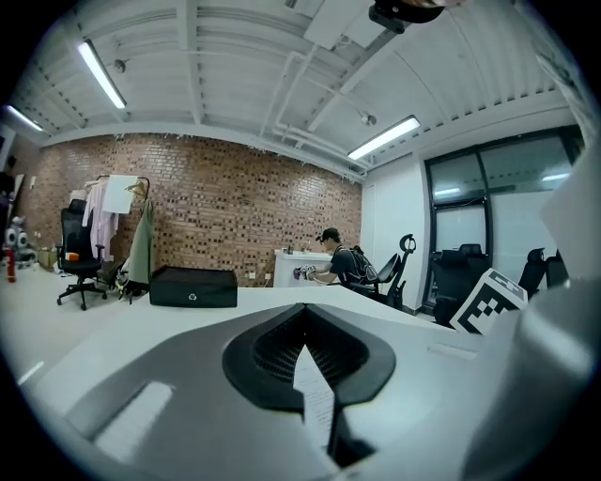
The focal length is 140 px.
Camera-to-point (369, 177) range?
A) 6.49 m
B) 4.27 m
C) 2.81 m
C
Give me the depth of point (174, 182).
A) 2.21 m
B) 4.45 m
C) 1.55 m
D) 3.13 m
C
Pick the nearer of point (343, 233) and point (401, 203).
A) point (401, 203)
B) point (343, 233)
A
Estimate how far from the lens point (212, 257) is.
A) 2.73 m
B) 1.81 m
B
Checking: how far is point (201, 264) from my camera right now?
A) 3.82 m
B) 0.80 m
C) 1.74 m
C
